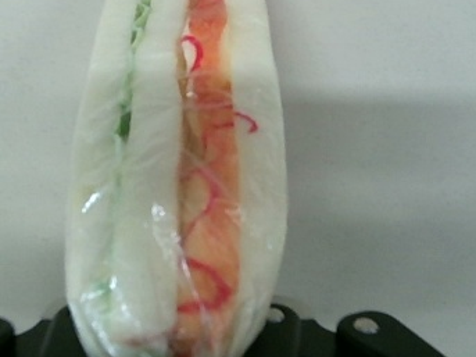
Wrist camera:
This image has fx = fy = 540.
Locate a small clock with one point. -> Small clock not found.
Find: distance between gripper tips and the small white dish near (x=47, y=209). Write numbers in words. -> Not visible.
